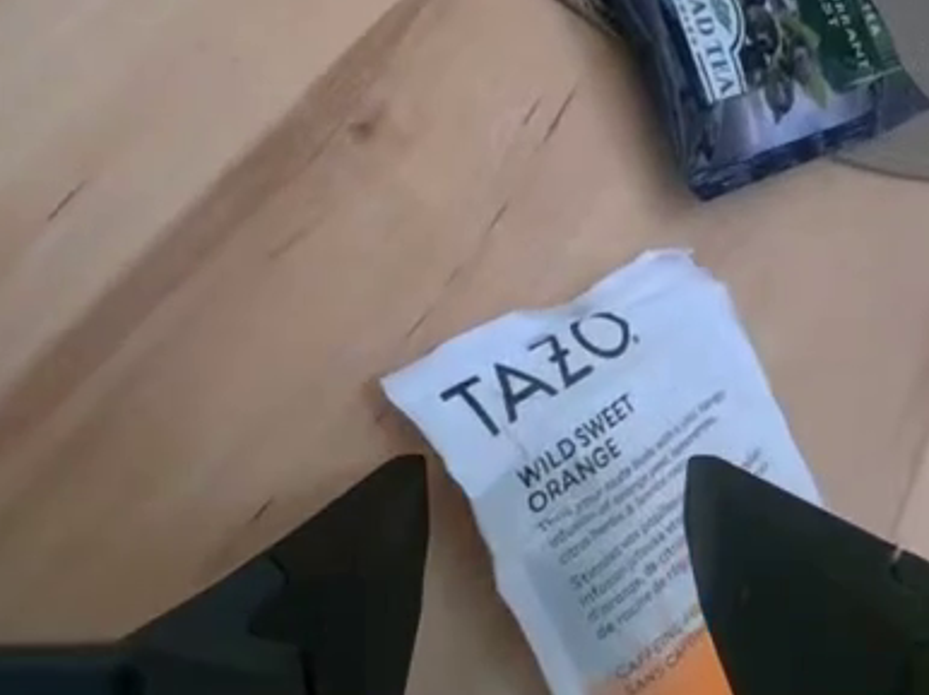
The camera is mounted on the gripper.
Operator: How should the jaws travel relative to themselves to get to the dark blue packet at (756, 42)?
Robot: 4.1 centimetres to the right, 6.2 centimetres up and 6.3 centimetres forward to reach the dark blue packet at (756, 42).
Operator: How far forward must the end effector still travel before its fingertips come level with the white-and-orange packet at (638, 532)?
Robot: It's 1.0 centimetres.
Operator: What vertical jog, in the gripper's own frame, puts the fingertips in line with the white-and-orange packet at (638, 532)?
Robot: Target offset 1.2 centimetres down.
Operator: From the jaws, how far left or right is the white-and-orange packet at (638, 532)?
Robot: Roughly 1.4 centimetres to the right.
